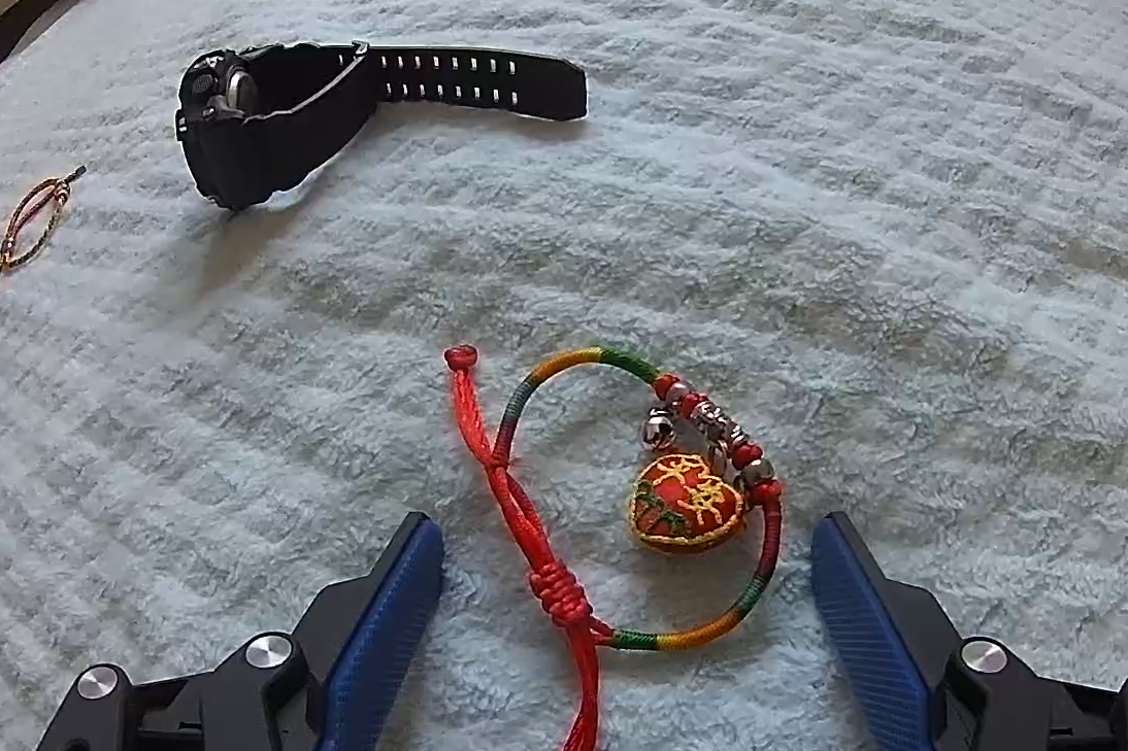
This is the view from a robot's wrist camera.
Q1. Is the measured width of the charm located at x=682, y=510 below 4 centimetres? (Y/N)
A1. Y.

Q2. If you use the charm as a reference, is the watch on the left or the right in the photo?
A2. Left.

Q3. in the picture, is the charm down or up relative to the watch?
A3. Down.

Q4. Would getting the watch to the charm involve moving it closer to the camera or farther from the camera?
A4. Closer.

